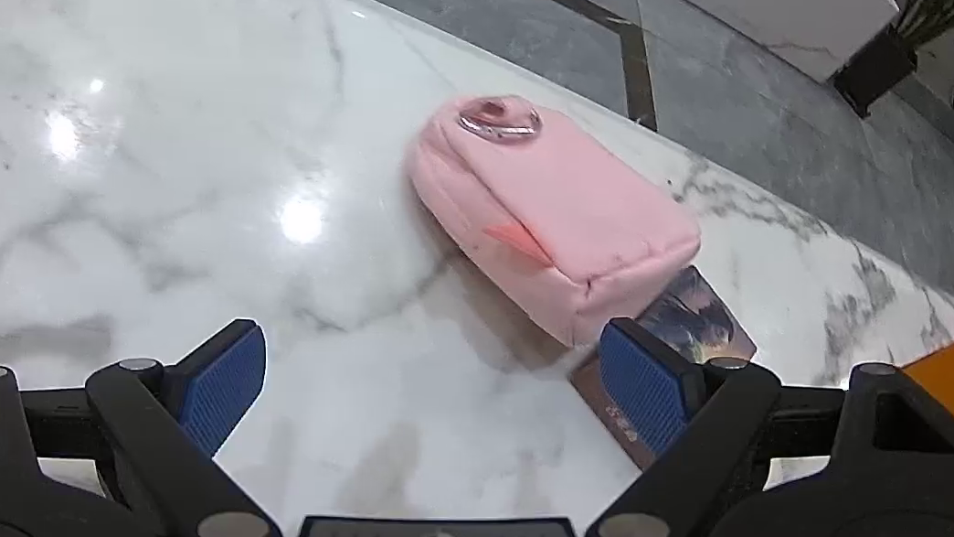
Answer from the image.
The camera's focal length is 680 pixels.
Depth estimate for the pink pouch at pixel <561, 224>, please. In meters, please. 0.241
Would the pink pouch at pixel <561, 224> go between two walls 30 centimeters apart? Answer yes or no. Yes
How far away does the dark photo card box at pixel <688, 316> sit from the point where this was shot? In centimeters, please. 29.5
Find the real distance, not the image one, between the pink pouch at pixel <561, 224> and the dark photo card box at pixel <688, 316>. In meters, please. 0.102
